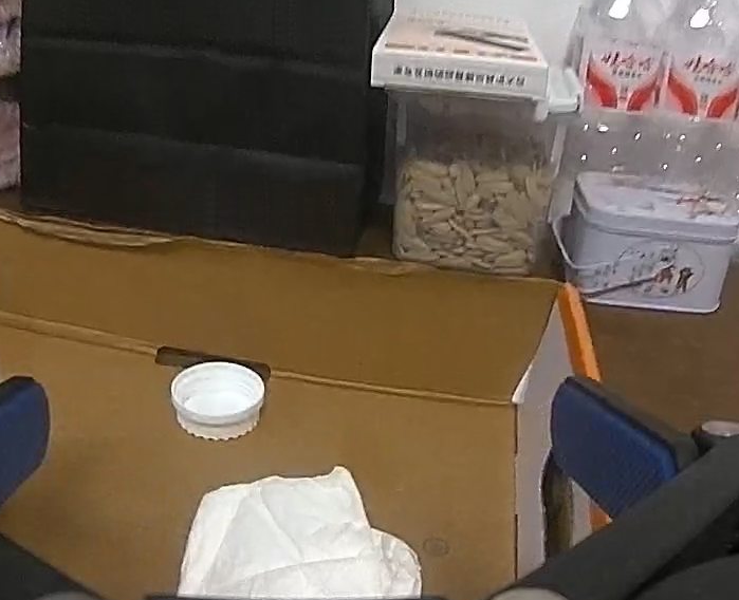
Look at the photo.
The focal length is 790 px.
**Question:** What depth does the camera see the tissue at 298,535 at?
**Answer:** 255 mm

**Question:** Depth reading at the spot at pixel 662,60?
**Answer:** 501 mm

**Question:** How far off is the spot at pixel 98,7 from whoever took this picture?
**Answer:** 481 mm

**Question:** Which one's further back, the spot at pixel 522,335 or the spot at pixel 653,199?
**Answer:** The spot at pixel 653,199

